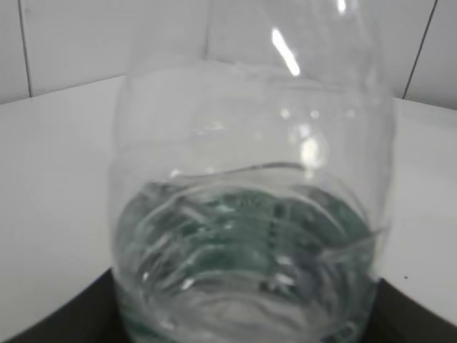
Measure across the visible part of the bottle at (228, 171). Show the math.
Physical span ≈ 26.8 cm
Endpoints: (111, 171), (390, 171)
Span in the image = 390 − 111 = 279 px
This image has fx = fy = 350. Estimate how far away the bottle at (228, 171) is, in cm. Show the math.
Depth = focal length × physical span / span in the image = 350 × 26.8 / 279 = 33.6 cm
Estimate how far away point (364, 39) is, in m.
0.635
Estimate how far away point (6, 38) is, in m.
0.369
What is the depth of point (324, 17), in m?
0.614
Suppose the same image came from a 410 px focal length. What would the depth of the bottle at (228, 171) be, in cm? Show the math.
Depth = focal length × physical span / span in the image = 410 × 26.8 / 279 = 39.4 cm
